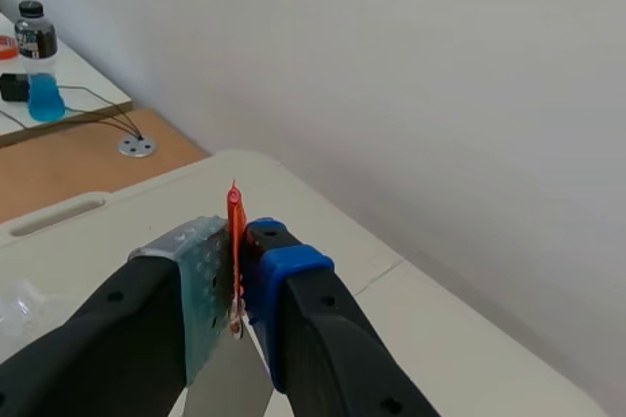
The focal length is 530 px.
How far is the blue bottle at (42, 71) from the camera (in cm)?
98.6
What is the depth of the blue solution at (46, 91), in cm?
102.5
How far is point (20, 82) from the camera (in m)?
1.053
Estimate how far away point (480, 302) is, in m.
0.716
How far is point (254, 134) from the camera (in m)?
0.930
